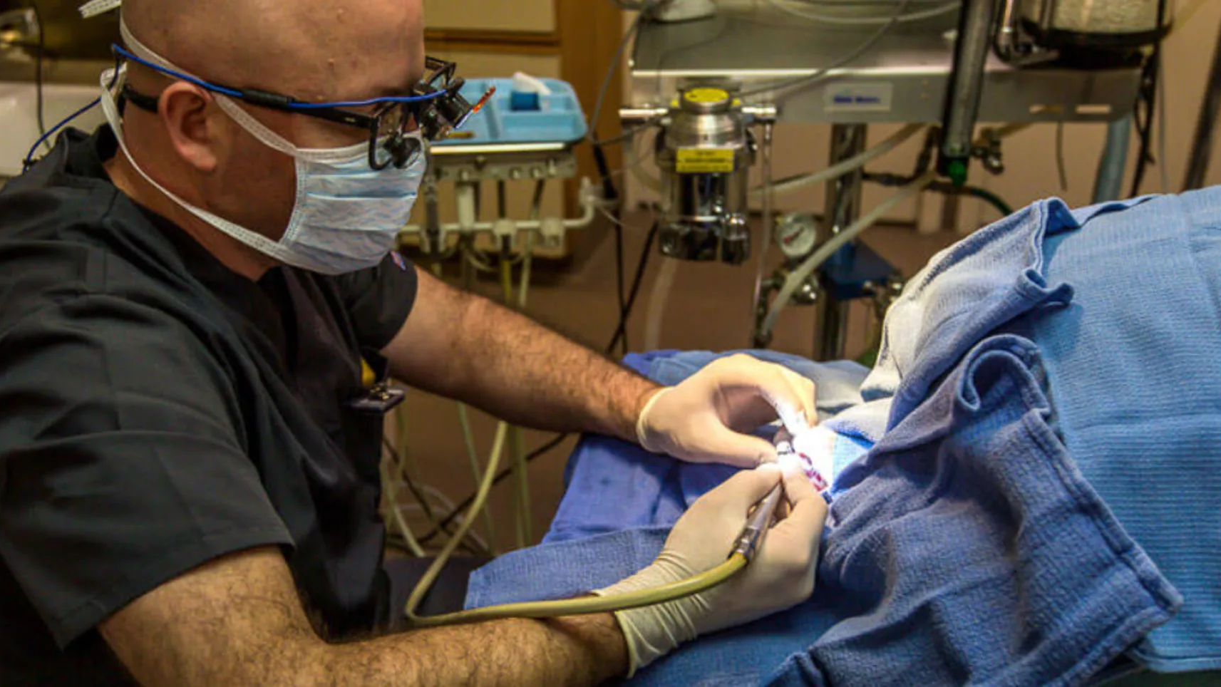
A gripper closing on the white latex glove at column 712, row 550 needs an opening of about 0.1 meters.
